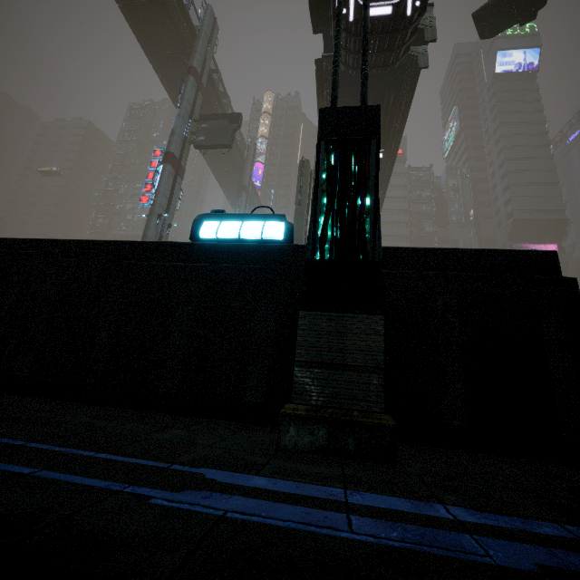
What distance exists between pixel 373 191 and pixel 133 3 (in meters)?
34.3

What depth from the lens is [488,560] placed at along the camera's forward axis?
2.79 ft

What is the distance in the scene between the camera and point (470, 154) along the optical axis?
66.4m

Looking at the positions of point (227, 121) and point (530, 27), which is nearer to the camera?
point (227, 121)

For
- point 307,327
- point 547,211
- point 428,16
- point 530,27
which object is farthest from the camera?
point 530,27

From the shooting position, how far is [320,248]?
9.21 ft

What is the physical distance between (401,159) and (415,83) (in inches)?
2033

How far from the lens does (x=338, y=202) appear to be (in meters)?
2.99

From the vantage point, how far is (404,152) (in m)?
63.7

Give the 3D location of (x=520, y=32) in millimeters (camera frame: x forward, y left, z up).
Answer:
(63531, -50527, 56483)

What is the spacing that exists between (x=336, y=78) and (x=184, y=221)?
78.1 metres

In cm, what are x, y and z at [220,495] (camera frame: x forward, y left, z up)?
(112, 27, -80)

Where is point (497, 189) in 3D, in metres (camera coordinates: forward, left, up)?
(60.06, -43.08, 20.74)

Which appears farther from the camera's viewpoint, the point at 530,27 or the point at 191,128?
the point at 530,27

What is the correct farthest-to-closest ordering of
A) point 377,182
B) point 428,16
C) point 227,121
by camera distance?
point 227,121, point 428,16, point 377,182

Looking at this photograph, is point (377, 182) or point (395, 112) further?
point (395, 112)

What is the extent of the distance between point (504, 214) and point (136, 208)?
267 ft

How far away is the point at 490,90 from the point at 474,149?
1255cm

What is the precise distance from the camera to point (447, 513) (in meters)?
1.16

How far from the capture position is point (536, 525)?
3.72 ft

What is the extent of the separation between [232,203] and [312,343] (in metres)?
52.2

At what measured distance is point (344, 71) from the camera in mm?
16109

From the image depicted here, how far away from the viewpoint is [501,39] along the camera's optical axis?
6400cm
